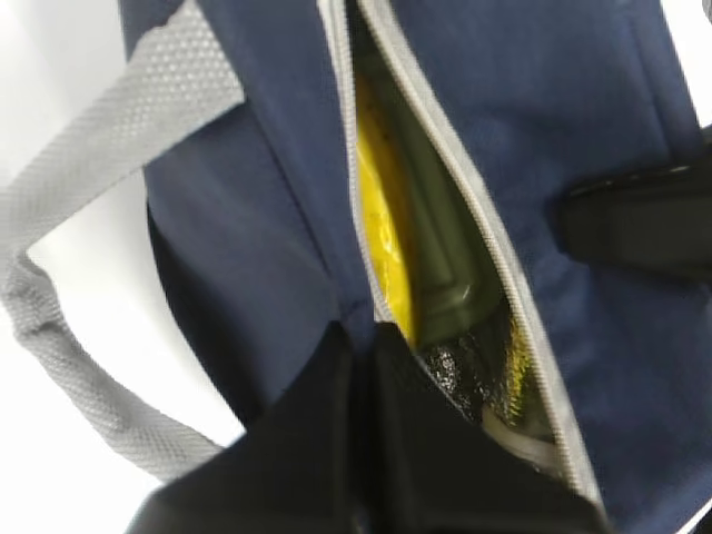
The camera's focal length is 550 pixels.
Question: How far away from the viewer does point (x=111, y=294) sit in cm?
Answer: 29.0

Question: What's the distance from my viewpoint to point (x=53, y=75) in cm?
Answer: 28.5

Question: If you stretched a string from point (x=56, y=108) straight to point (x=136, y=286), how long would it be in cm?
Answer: 10.0

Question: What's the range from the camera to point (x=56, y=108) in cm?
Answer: 28.4

